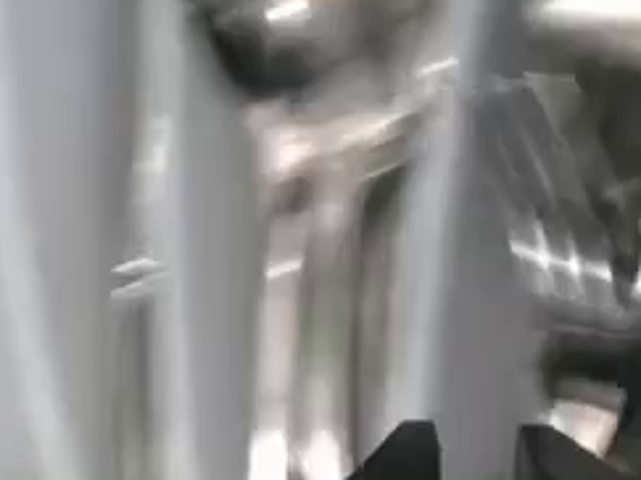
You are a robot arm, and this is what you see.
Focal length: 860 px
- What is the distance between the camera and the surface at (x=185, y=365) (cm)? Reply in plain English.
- It's 17.3 cm away.
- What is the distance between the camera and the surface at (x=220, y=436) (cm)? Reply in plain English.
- It's 17.7 cm away.
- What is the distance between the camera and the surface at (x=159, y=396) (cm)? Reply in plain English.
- It's 22.1 cm away.
